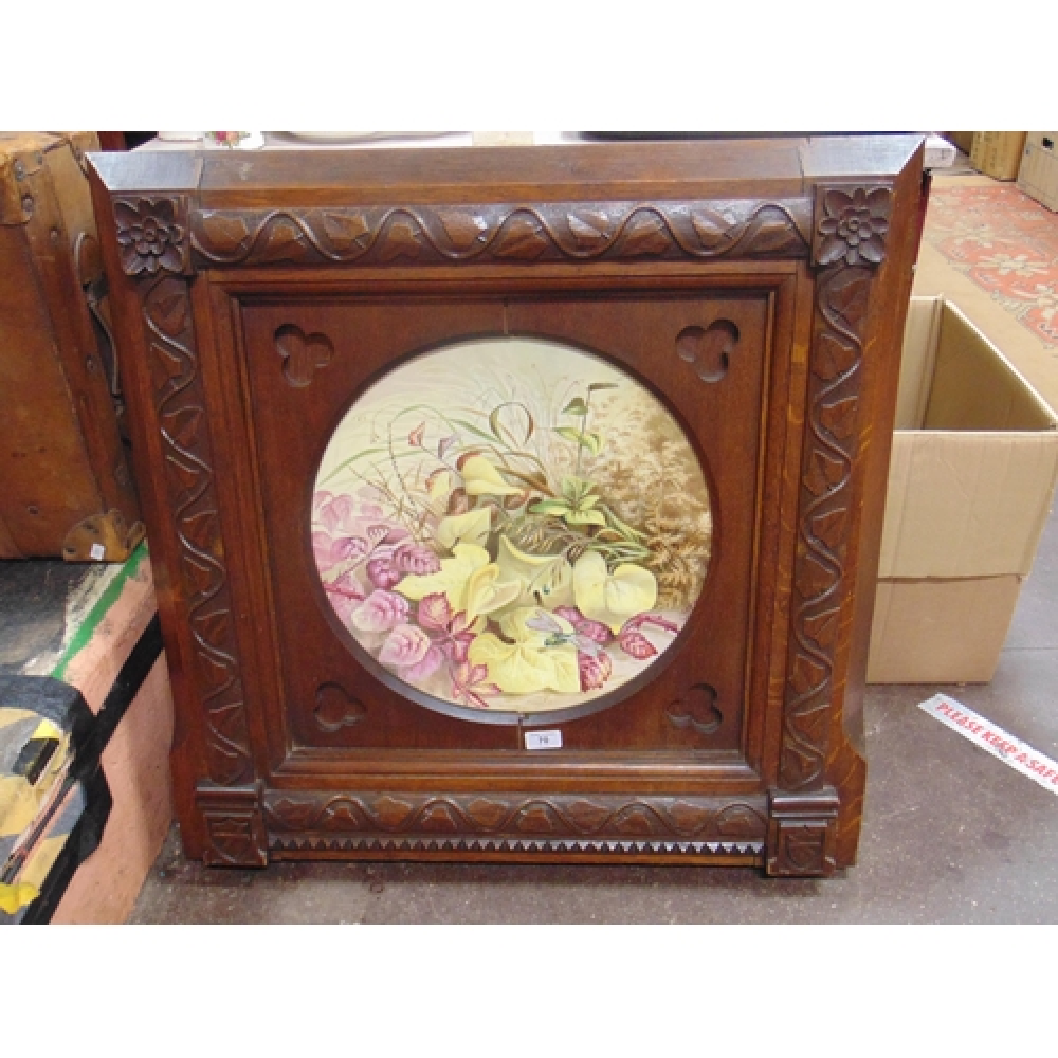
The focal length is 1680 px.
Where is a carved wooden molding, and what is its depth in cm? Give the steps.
Position in the image: (504, 233)
Edges: (191, 238), (809, 229)
Size in pixels = sqrt((809 - 191)^2 + (238 - 229)^2) = 618 px
Real size: about 59.5 cm
Depth = focal length * real size / size in pixels = 1680 * 59.5 / 618 = 161.7 cm
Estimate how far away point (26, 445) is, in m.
1.912
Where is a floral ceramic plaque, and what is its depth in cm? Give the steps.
Position in the image: (513, 525)
Edges: (318, 487), (707, 563)
Size in pixels = sqrt((707 - 318)^2 + (563 - 487)^2) = 396 px
Real size: about 41.9 cm
Depth = focal length * real size / size in pixels = 1680 * 41.9 / 396 = 177.8 cm
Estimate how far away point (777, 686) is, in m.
1.801
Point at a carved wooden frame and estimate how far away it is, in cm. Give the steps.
Position in the image: (513, 244)
Edges: (138, 466), (874, 530)
Size in pixels = sqrt((874 - 138)^2 + (530 - 466)^2) = 739 px
Real size: about 75.5 cm
Depth = focal length * real size / size in pixels = 1680 * 75.5 / 739 = 171.6 cm
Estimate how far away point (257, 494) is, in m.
1.760
